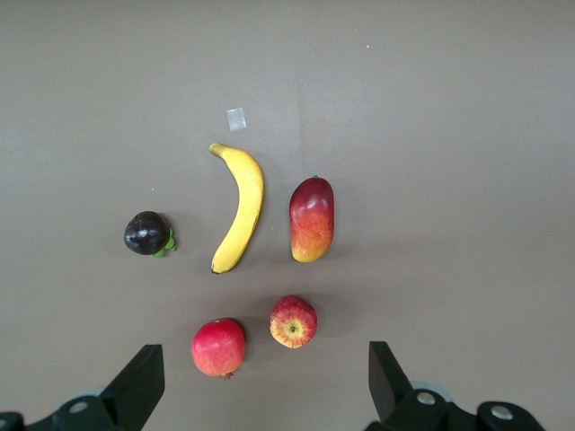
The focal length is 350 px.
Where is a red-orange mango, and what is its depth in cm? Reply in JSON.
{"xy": [312, 219], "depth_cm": 47.0}
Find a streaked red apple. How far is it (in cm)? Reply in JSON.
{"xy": [293, 322], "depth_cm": 48.1}
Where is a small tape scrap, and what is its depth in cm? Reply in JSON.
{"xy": [236, 119], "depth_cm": 50.6}
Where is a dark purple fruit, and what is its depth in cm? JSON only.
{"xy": [145, 233], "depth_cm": 47.7}
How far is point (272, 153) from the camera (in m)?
0.51
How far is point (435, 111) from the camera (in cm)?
50.2
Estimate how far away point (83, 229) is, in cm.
52.9
